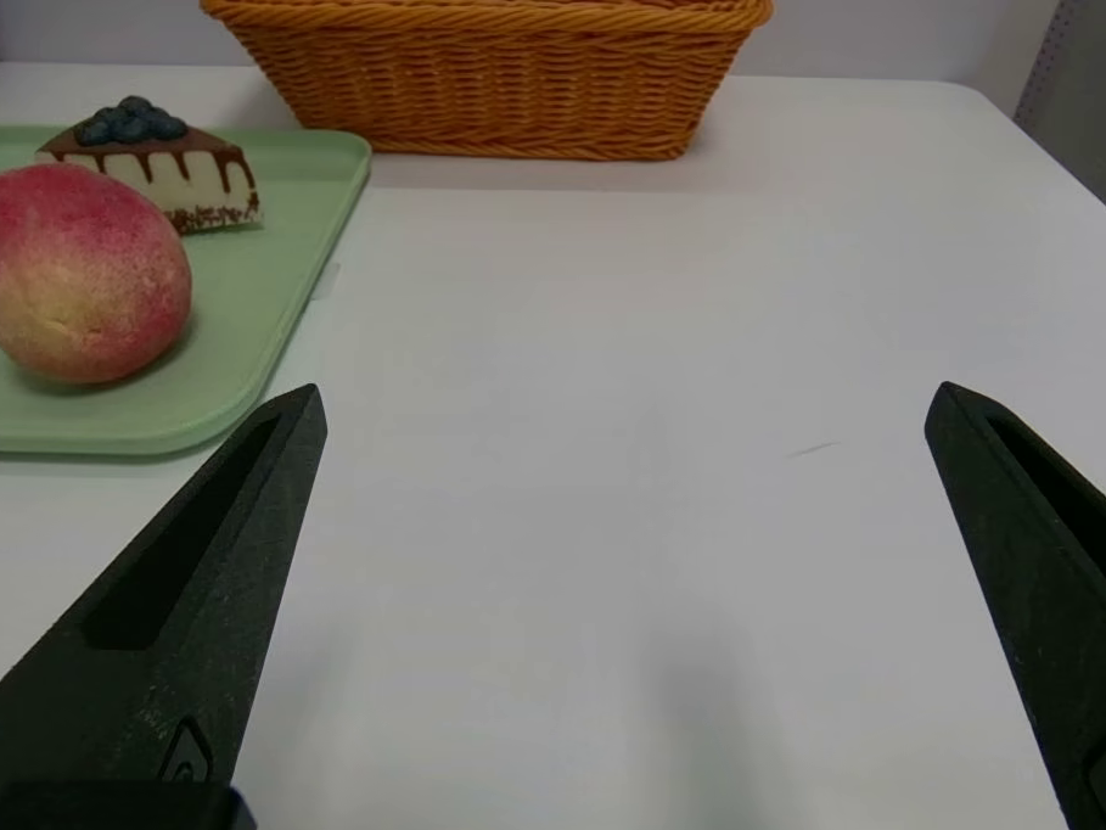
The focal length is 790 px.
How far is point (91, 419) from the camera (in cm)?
28.1
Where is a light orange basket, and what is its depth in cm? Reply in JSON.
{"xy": [454, 77], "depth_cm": 41.8}
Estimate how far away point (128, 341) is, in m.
0.278
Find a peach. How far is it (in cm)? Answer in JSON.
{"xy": [76, 269], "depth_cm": 25.8}
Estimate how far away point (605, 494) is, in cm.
26.0
